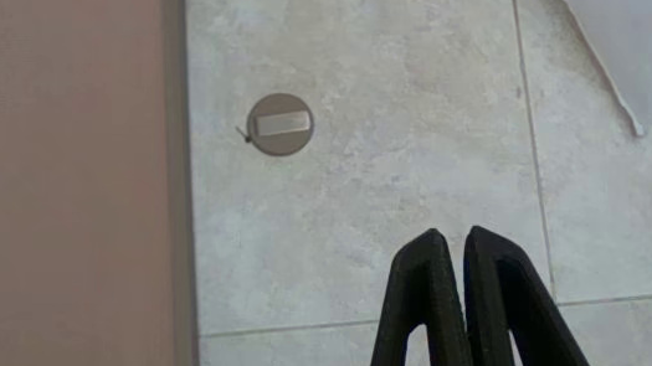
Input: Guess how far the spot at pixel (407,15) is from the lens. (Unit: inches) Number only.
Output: 29.8
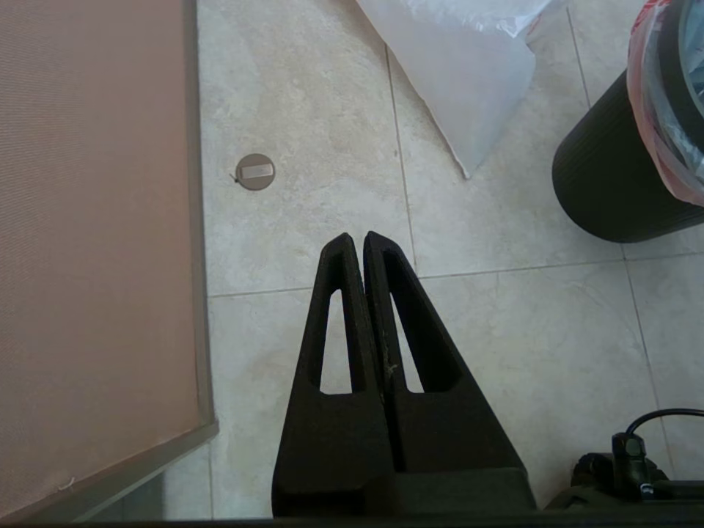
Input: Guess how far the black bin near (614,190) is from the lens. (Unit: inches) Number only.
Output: 24.7
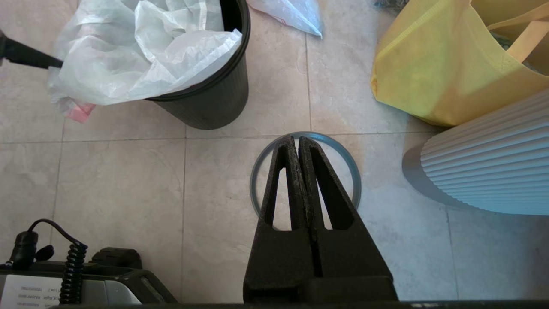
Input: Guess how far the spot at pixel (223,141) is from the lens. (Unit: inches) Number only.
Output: 26.2
